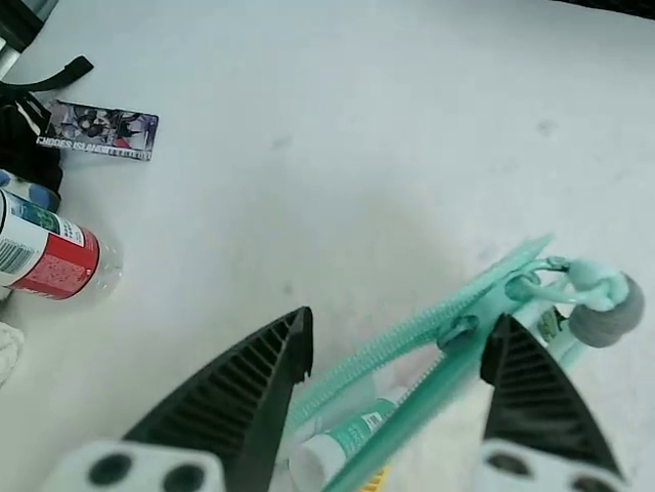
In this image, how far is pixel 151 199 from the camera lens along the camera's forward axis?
0.408 m

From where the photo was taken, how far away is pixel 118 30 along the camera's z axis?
0.479 m

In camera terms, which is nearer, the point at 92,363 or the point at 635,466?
the point at 635,466

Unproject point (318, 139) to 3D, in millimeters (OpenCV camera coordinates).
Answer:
(-17, -88, 384)

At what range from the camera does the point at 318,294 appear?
34.7 centimetres

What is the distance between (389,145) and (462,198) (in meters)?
0.073

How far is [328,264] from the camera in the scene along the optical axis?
1.156ft

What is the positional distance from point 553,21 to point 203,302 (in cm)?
35.2

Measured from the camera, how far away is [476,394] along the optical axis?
0.985ft

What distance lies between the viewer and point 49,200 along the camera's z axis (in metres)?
0.401

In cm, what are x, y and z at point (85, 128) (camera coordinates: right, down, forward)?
(-22.6, -10.5, 41.3)

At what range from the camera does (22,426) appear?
0.373m

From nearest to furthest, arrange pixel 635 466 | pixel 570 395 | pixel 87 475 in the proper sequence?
pixel 87 475, pixel 570 395, pixel 635 466

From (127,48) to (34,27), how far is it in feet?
0.463

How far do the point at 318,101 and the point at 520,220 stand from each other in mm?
192

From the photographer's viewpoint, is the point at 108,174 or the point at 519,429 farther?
the point at 108,174

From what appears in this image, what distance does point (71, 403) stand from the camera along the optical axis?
36.9cm
